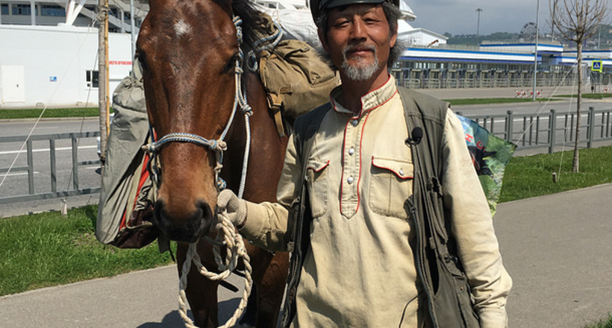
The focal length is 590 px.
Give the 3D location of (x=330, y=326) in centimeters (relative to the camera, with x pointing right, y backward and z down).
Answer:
(9, -227, 62)

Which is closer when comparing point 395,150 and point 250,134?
point 395,150

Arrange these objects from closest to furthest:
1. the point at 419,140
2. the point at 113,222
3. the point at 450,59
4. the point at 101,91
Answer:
1. the point at 419,140
2. the point at 113,222
3. the point at 101,91
4. the point at 450,59

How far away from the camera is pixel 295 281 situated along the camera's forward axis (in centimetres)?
237

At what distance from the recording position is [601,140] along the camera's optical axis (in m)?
16.4

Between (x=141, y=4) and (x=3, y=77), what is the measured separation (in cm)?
2937

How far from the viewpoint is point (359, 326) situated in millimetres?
2203

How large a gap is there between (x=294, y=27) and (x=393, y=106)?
2.30m

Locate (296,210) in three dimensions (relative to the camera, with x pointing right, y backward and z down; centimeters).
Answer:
(-4, -250, 20)

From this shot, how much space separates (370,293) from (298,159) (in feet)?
2.18

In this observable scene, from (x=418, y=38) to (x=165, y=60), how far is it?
56.1 m

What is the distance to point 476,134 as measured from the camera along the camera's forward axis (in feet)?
8.40

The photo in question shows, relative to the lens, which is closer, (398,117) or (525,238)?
(398,117)

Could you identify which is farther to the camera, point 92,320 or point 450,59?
point 450,59

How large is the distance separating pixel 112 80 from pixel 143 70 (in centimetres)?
2876

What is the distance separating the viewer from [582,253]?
658 cm

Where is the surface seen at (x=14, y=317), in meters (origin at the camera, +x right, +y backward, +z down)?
(-2.36, -4.80, 1.25)

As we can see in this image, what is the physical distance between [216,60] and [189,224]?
0.71 m

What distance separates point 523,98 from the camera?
126 ft

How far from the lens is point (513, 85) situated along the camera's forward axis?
195 feet

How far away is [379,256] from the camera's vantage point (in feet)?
7.18

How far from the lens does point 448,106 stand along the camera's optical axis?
2188 mm

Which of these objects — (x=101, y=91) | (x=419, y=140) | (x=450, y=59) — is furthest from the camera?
(x=450, y=59)
